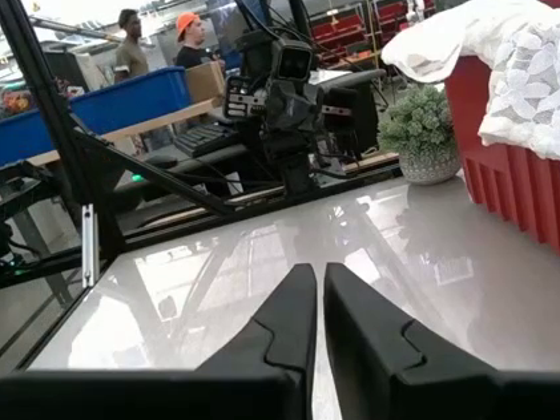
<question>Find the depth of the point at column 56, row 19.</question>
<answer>172.5 inches</answer>
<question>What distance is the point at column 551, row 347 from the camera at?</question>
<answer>12.5 inches</answer>
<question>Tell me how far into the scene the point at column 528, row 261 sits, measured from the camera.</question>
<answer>16.7 inches</answer>
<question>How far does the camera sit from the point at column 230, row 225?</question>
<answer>30.7 inches</answer>
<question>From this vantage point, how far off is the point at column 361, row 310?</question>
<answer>3.1 inches</answer>
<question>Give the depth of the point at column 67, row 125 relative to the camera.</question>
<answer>29.2 inches</answer>
